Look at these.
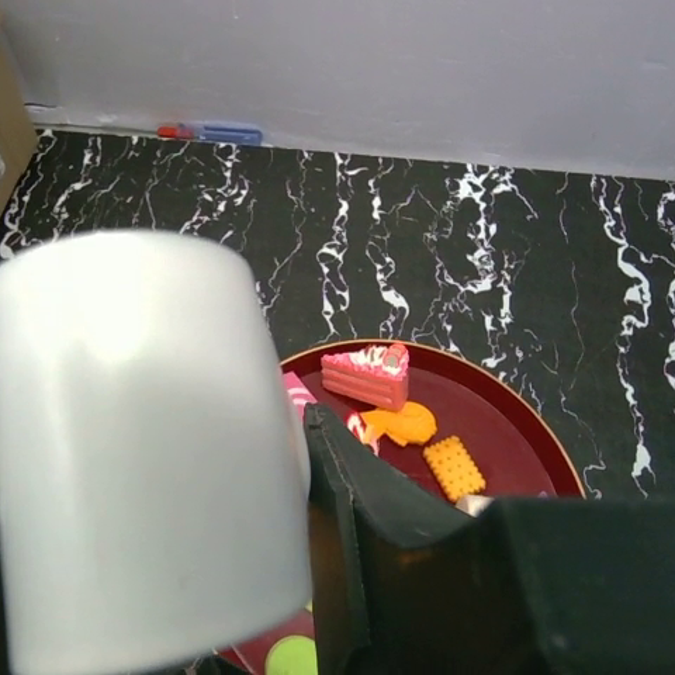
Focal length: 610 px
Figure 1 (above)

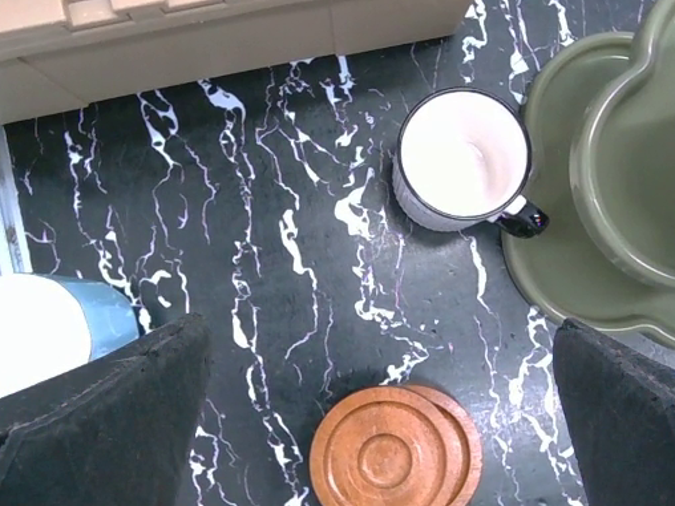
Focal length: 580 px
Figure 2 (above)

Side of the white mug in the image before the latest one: left.
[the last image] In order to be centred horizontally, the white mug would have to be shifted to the left.
